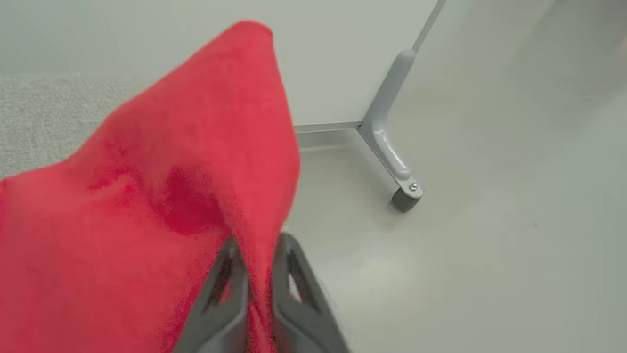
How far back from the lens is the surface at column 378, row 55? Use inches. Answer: 31.5 in
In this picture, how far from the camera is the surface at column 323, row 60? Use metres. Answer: 0.742 m
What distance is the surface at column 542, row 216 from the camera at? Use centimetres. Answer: 106.3 cm
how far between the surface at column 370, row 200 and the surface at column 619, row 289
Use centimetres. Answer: 53.4 cm
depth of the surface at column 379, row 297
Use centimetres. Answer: 78.8 cm
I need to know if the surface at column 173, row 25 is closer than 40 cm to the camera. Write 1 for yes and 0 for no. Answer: 0
